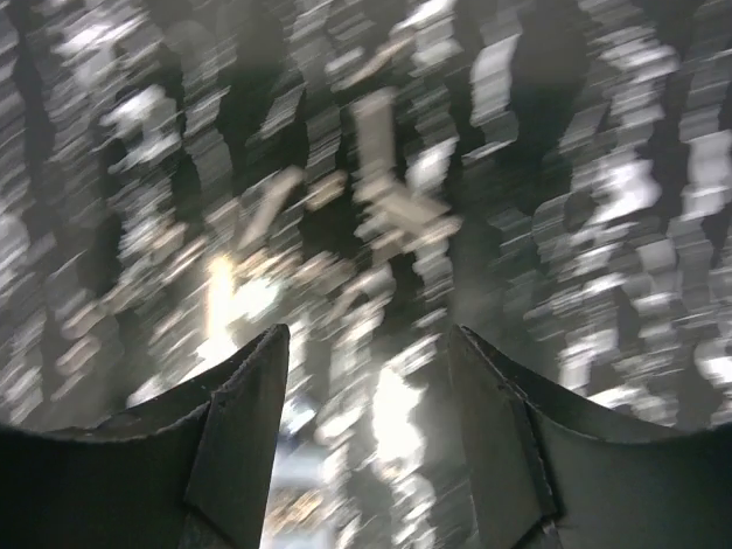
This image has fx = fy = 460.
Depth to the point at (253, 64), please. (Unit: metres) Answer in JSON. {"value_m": 0.287}
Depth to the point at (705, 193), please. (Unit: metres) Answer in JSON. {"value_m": 0.288}
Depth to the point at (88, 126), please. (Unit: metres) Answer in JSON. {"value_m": 0.294}
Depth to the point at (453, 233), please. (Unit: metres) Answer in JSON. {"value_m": 0.294}
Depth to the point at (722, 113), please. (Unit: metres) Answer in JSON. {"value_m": 0.283}
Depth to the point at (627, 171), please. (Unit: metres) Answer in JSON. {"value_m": 0.288}
